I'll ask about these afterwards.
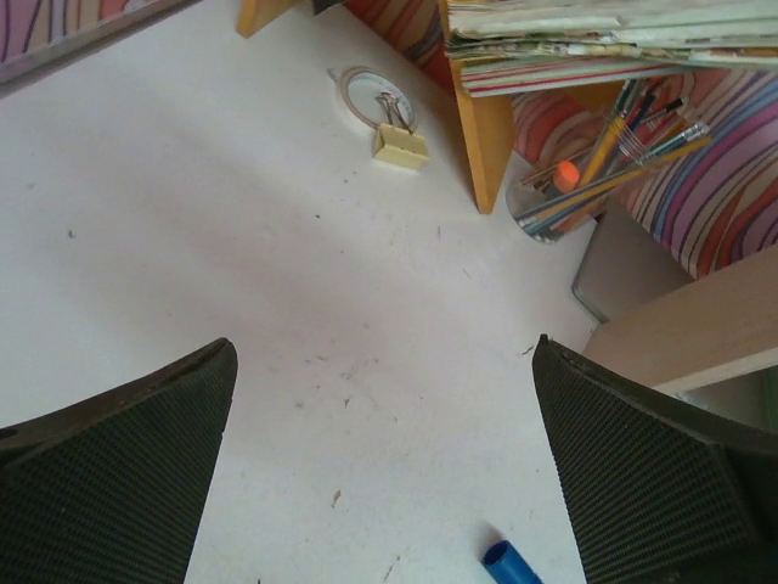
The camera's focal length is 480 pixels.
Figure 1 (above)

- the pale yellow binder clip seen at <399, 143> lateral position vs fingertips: 0.5 inches right
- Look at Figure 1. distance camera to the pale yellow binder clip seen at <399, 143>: 17.9 inches
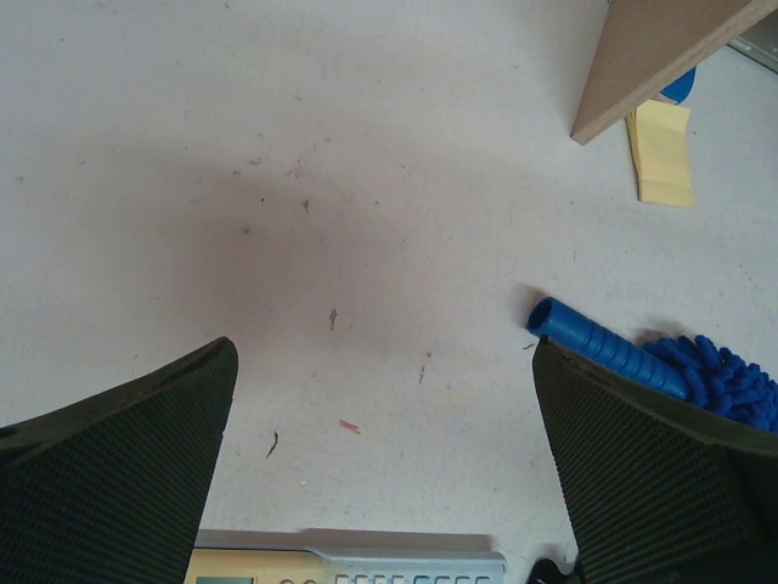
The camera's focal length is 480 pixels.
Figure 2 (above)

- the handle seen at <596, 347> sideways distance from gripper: 4.7 inches right
